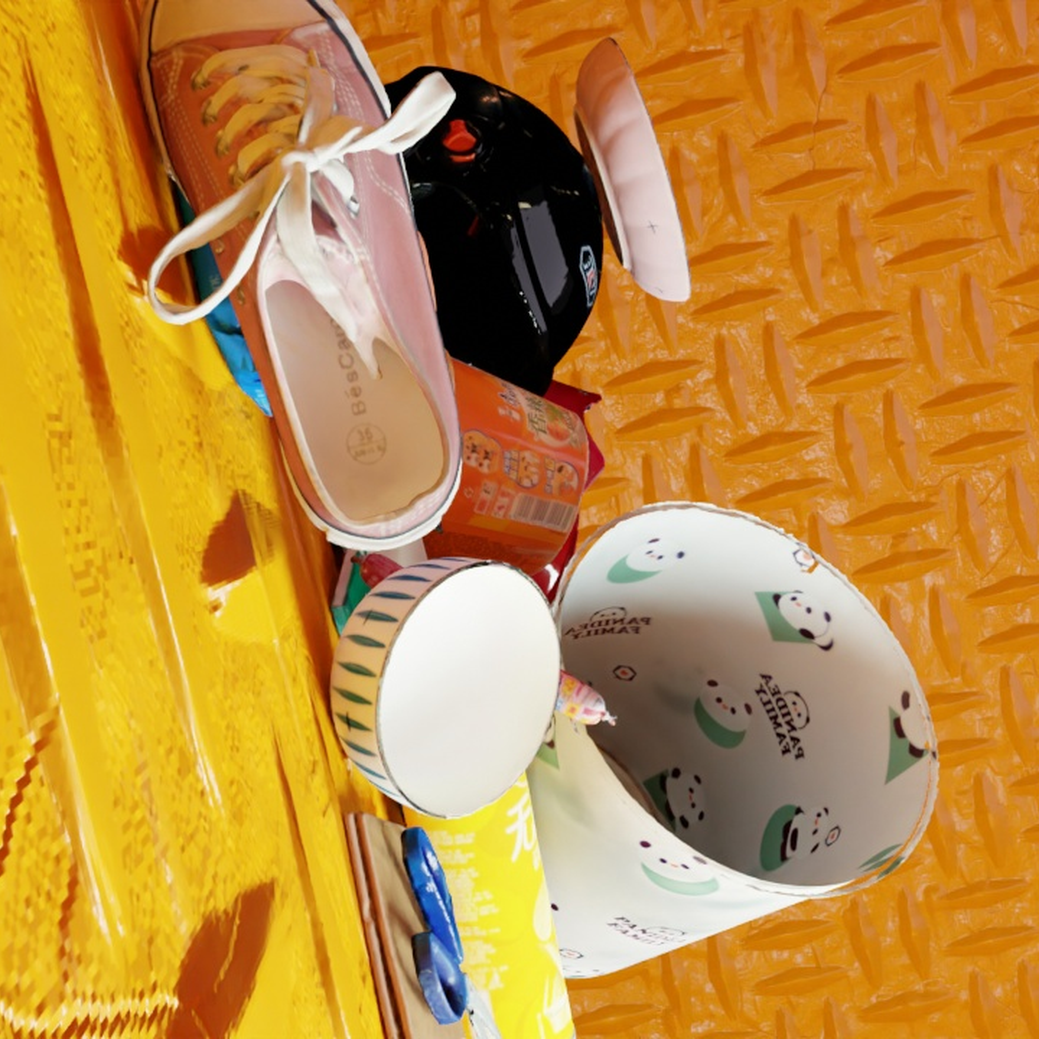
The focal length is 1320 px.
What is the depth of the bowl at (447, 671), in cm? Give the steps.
Edges: (445, 558), (445, 817)
Real span ~ 11.9 cm
Span in pixels = 817 - 558 = 259 px
Distance = focal length * real span / span in pixels = 1320 * 11.9 / 259 = 60.6 cm
